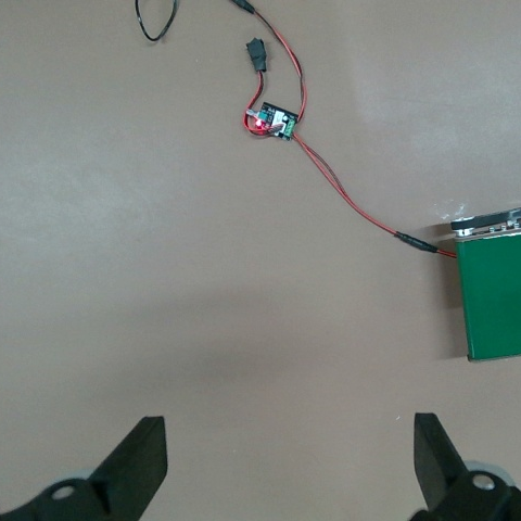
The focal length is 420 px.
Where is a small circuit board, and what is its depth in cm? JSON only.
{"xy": [274, 116], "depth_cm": 54.3}
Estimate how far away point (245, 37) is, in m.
0.540
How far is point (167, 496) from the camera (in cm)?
64.9
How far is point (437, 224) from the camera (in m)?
0.565
